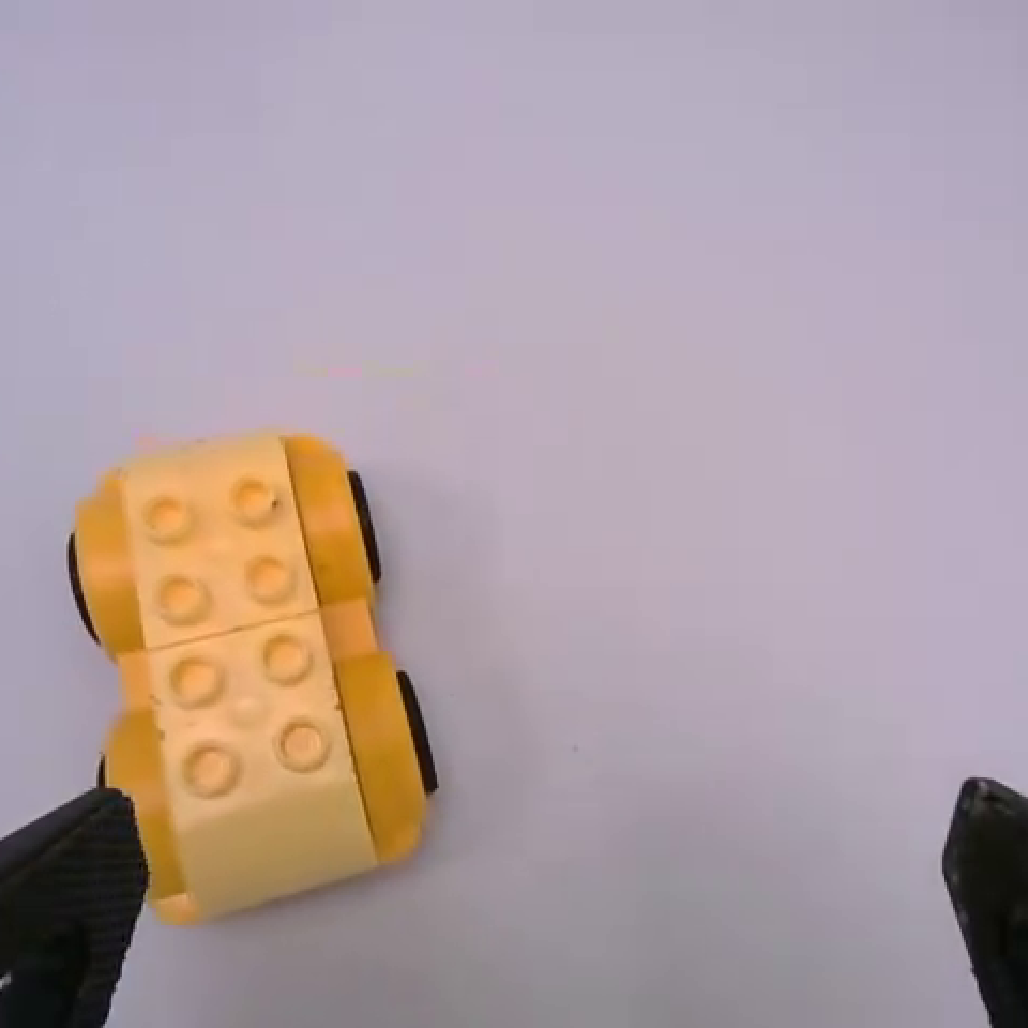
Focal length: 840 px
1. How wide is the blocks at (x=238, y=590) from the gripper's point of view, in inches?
about 2.0 inches
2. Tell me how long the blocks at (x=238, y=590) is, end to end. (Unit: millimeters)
about 89 millimeters
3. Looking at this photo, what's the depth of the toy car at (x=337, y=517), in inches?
about 6.8 inches
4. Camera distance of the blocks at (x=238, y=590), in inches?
about 6.2 inches
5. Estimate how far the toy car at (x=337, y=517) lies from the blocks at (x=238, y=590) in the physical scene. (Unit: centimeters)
about 2.5 centimeters
